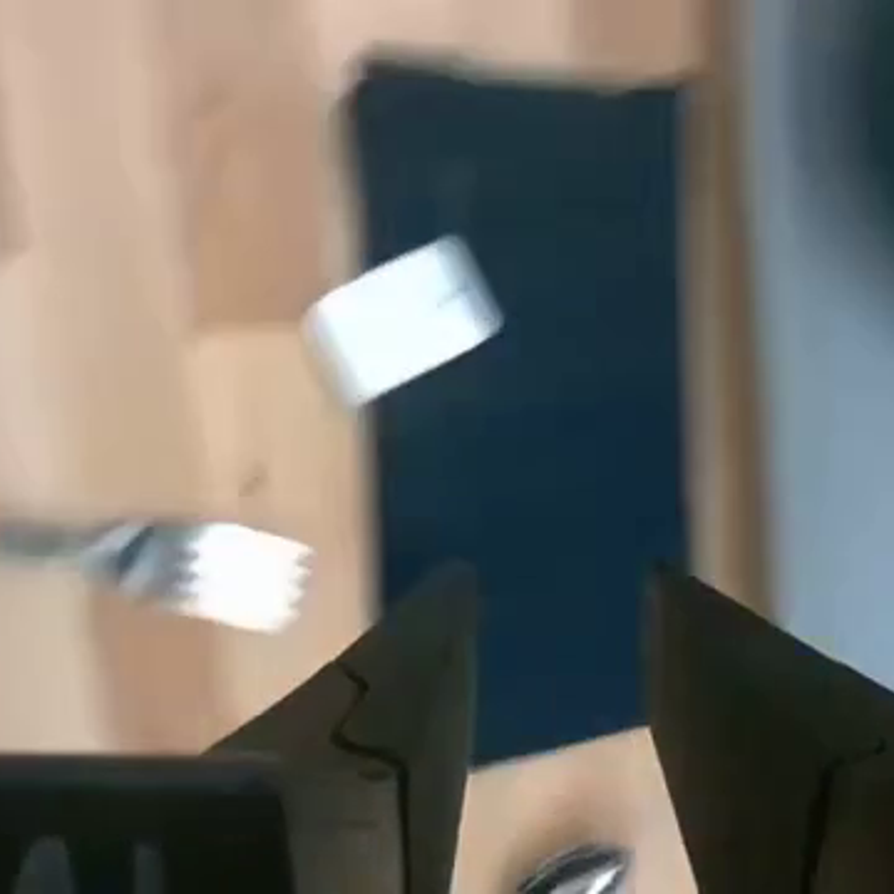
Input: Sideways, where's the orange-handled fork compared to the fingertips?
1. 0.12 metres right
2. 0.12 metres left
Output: 2. 0.12 metres left
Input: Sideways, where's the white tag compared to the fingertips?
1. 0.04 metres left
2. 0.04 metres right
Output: 1. 0.04 metres left
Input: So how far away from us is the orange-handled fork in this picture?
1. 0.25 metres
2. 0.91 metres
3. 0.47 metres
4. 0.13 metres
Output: 1. 0.25 metres
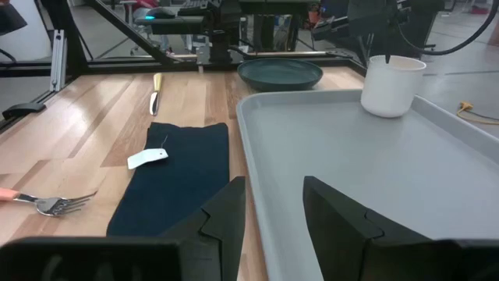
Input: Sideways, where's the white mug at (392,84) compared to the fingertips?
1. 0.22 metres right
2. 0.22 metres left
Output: 1. 0.22 metres right
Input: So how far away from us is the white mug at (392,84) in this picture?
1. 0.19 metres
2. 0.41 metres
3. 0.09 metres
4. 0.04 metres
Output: 2. 0.41 metres
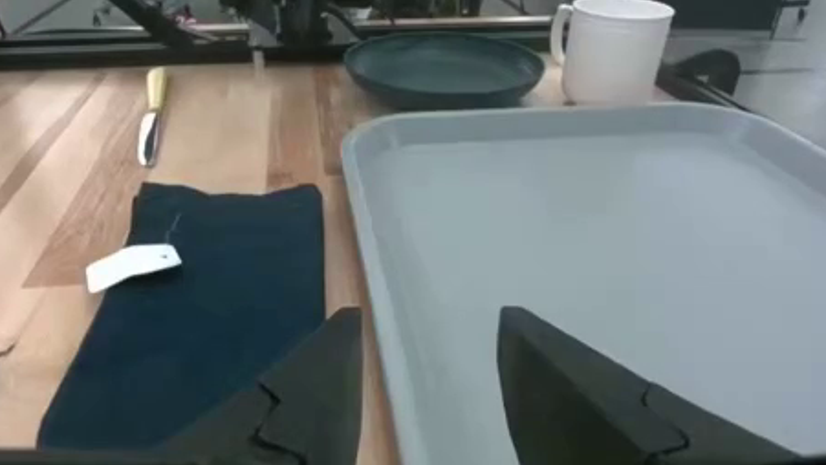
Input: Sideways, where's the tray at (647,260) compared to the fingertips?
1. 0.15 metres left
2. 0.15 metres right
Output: 2. 0.15 metres right
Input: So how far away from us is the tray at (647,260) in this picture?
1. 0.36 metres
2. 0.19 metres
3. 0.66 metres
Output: 1. 0.36 metres
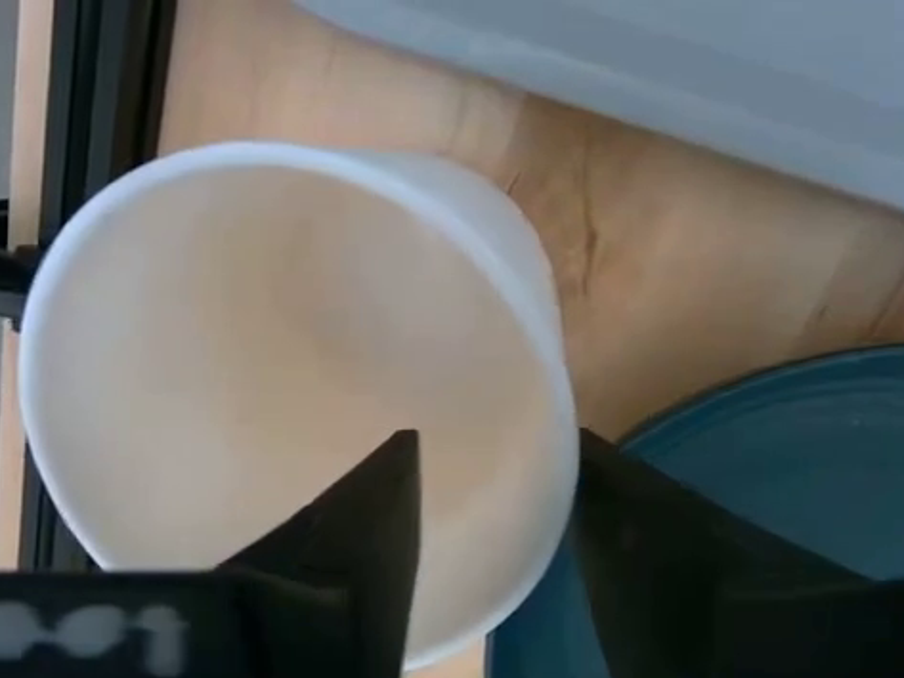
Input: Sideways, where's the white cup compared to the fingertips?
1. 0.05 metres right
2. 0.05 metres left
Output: 2. 0.05 metres left
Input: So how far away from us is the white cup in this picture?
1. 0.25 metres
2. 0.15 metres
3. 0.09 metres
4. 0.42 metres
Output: 2. 0.15 metres
